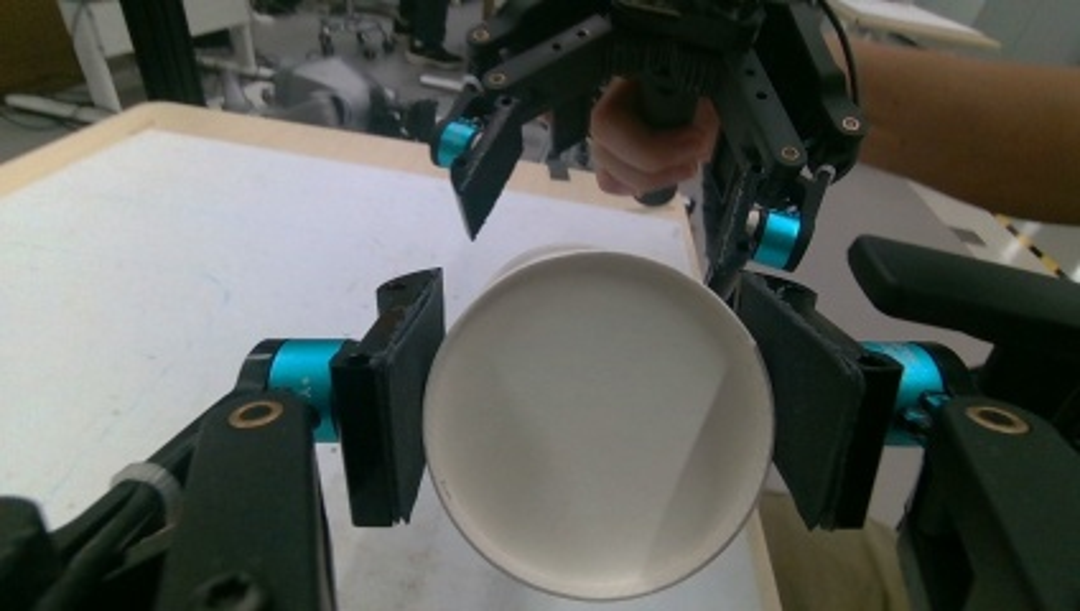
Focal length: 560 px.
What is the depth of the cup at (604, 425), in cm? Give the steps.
Actual size ≈ 5.4 cm
Endpoints: (424, 425), (770, 425)
Apparent size = 770 - 424 = 346 px
Depth = focal length * actual size / apparent size = 560 * 5.4 / 346 = 8.7 cm
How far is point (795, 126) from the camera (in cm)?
17.7
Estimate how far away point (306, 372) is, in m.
0.08
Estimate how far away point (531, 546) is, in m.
0.09
